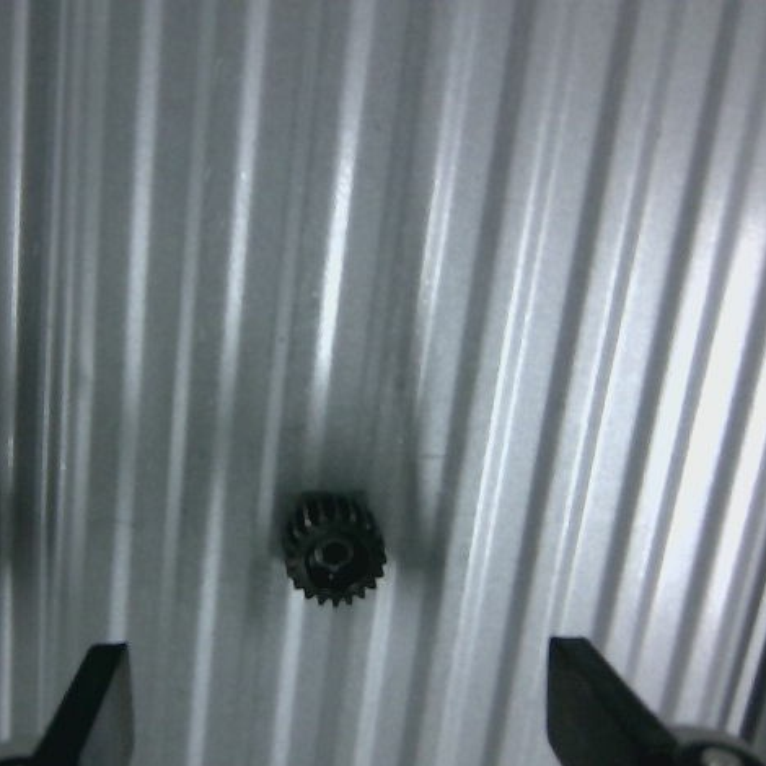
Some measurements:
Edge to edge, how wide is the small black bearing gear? approx. 2.1 centimetres
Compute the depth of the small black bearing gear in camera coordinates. approx. 15.9 centimetres
